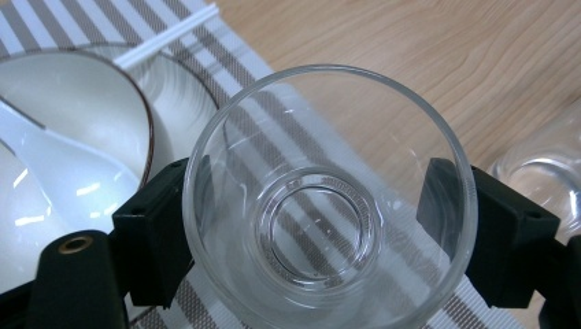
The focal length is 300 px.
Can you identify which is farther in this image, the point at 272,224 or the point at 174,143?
the point at 174,143

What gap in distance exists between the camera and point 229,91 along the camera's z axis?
216 mm

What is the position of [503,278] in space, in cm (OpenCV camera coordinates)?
(4.9, 2.6, 6.8)

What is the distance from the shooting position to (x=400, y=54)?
0.719ft

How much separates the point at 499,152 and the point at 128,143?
225 mm

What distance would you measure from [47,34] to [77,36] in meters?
0.03

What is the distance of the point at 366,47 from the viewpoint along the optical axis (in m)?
0.22

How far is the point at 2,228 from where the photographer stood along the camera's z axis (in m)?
0.15

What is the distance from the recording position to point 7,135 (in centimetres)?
14.3

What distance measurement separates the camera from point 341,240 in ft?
0.46

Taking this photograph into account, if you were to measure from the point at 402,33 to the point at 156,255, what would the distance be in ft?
0.75

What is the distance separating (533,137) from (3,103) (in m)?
0.30

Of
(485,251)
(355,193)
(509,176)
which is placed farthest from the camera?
(509,176)

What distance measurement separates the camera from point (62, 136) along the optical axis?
0.15 meters

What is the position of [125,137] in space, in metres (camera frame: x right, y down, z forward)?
(-0.091, -0.015, 0.163)

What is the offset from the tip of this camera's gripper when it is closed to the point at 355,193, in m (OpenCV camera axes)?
(0.021, 0.006, 0.028)

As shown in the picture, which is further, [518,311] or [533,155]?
[533,155]

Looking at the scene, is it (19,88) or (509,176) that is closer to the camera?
(19,88)

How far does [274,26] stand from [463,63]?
14.4 centimetres

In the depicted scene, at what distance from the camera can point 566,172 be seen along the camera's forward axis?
176 millimetres

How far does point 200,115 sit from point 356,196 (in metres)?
0.11

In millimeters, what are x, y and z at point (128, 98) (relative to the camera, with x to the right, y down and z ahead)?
(-78, -32, 142)

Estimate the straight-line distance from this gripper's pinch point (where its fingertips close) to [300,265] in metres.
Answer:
0.04

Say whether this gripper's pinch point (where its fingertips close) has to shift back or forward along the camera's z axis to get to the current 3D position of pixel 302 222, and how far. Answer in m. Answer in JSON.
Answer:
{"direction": "forward", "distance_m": 0.032}

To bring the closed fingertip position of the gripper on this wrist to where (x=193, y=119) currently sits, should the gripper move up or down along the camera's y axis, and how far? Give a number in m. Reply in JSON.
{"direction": "up", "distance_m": 0.037}

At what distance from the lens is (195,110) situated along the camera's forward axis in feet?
0.63

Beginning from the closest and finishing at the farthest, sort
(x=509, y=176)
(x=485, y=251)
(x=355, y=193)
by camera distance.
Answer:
(x=485, y=251)
(x=355, y=193)
(x=509, y=176)
